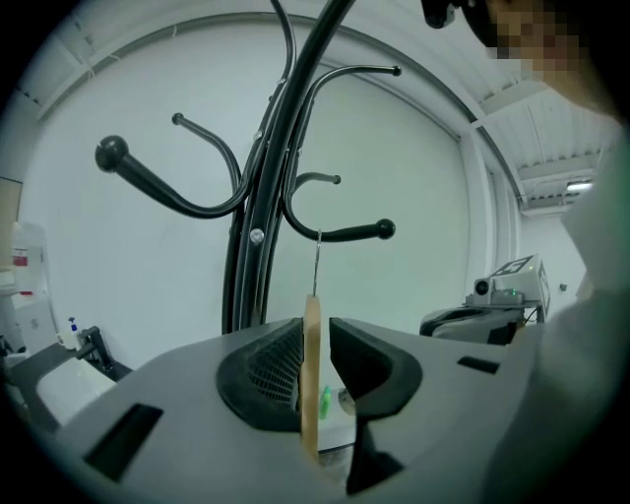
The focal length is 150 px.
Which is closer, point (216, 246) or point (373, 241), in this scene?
point (216, 246)

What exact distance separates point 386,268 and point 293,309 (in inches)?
19.25

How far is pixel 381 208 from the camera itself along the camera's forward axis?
687mm

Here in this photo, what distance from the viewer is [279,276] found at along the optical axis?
0.58 m

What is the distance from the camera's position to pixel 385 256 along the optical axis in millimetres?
701

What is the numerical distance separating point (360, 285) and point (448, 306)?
893mm

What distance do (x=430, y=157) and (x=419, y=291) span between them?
92.1cm

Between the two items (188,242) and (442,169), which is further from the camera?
(442,169)

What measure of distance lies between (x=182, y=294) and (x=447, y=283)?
146.7 centimetres

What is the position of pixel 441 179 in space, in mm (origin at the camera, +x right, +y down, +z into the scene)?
(903, -512, 818)

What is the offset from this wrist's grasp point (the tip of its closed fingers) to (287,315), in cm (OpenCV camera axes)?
(-12.7, 22.5, 49.1)

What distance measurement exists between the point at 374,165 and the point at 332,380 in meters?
1.16

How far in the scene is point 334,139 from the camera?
61.3 cm

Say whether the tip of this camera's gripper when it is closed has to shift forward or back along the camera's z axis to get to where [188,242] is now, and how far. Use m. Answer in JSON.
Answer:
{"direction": "forward", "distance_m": 0.253}

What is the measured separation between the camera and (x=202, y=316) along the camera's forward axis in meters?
0.38

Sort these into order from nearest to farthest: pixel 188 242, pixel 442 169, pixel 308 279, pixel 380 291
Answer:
pixel 188 242, pixel 308 279, pixel 380 291, pixel 442 169

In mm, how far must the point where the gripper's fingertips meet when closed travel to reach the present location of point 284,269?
497

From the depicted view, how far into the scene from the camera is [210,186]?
0.37m

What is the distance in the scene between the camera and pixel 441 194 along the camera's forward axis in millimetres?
816

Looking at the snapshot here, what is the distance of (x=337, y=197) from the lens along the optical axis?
0.63 meters

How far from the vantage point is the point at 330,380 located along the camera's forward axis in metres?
0.65

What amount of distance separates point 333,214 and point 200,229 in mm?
497

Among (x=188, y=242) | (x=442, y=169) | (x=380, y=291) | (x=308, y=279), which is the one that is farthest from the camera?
(x=442, y=169)

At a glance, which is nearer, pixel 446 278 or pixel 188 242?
pixel 188 242

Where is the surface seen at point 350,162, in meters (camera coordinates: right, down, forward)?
(0.168, -0.419, 0.638)

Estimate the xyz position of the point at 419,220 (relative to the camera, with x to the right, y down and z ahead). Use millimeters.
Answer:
(610, -180, 758)

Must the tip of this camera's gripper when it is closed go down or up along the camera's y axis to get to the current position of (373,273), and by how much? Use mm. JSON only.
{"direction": "down", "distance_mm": 56}
